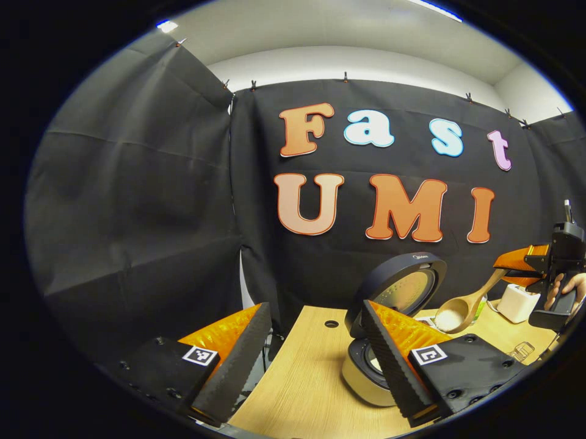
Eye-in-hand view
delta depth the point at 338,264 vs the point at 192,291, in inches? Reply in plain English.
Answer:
Along the optical axis, the point at 338,264 is offset behind the point at 192,291 by 8.8 inches.
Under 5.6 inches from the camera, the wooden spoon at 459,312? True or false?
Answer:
False.
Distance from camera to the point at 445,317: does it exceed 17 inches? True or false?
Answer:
False.
